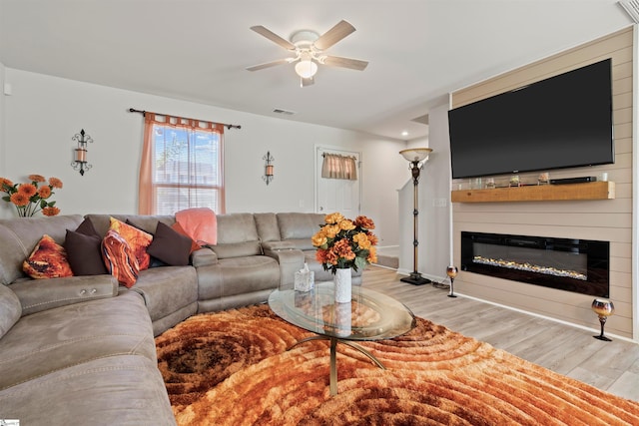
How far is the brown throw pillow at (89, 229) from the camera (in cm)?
235.1
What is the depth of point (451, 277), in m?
3.521
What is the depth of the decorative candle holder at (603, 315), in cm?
234.8
